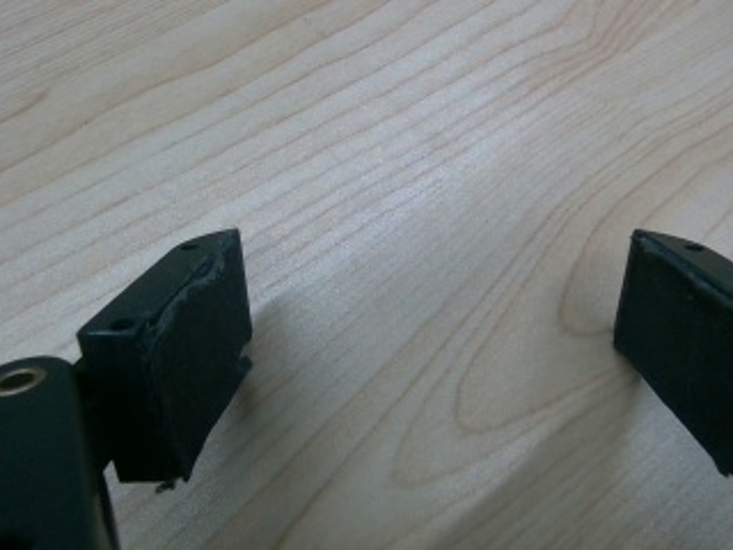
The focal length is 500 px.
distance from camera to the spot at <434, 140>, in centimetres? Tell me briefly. It's 12.2 cm away.
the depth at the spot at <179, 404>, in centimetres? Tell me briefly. Roughly 6.7 cm from the viewpoint.
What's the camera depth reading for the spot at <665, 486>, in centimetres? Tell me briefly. 8.6 cm from the camera.
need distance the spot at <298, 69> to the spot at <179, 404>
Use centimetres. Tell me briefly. About 9.8 cm, straight-line.
